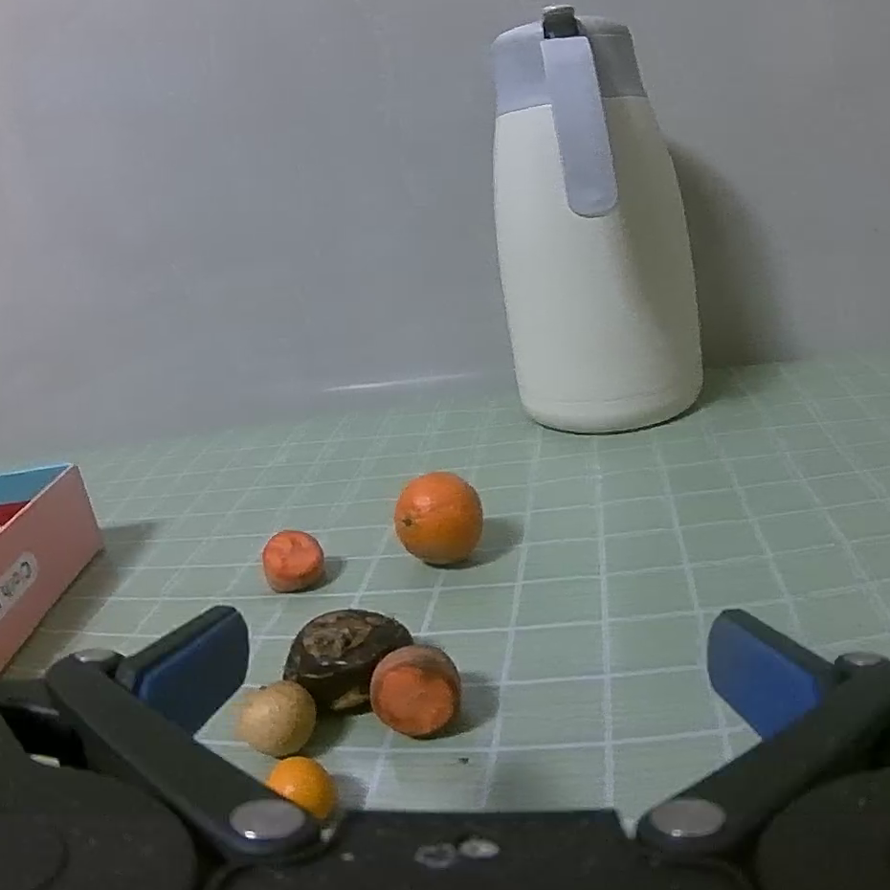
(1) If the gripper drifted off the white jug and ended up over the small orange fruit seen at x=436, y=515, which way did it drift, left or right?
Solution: left
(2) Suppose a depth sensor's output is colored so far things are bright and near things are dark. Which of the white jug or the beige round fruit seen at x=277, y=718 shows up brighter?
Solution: the white jug
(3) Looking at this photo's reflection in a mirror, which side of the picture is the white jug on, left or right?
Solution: left
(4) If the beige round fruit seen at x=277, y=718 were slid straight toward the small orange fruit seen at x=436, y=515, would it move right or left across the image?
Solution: right
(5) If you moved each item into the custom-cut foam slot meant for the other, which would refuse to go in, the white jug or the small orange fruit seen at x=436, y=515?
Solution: the white jug
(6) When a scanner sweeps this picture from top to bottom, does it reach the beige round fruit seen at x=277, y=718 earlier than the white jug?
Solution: no
